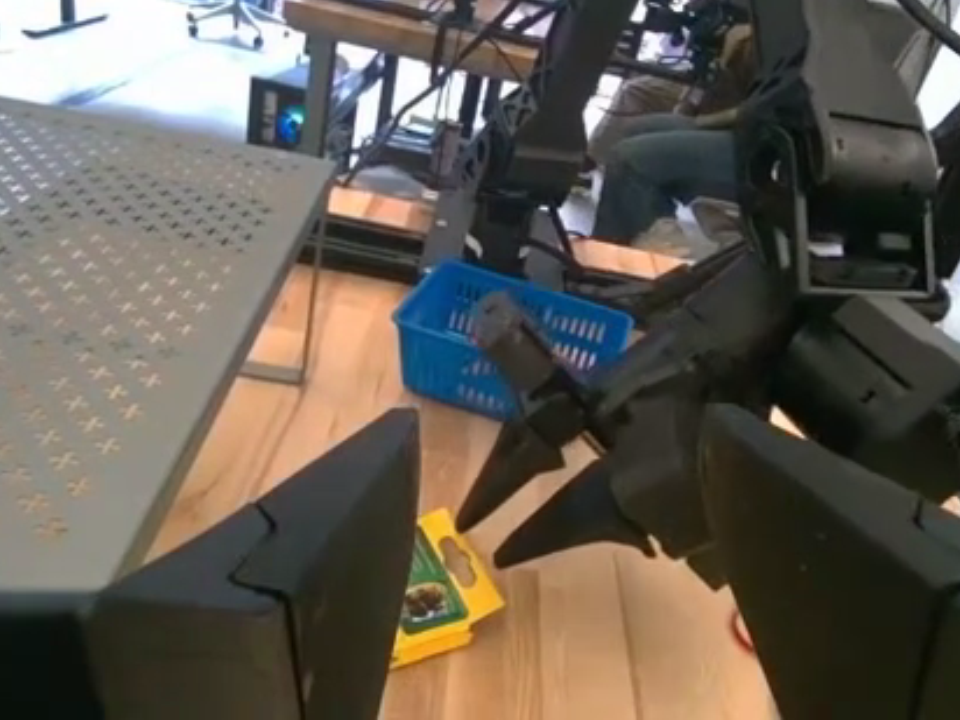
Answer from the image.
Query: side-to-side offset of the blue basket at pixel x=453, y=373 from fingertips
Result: Left: 4.3 cm.
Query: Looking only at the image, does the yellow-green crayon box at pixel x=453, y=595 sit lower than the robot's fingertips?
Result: Yes.
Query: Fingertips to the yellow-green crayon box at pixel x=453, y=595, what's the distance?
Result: 28.1 cm.
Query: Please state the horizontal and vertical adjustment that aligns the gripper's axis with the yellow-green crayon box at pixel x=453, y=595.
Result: Left: 3.4 cm; down: 19.8 cm.
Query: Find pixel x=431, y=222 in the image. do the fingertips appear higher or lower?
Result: Lower.
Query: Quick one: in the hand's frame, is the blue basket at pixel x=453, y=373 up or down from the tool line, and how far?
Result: Down: 15.8 cm.
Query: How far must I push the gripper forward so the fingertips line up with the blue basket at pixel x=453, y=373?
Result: 36.1 cm.
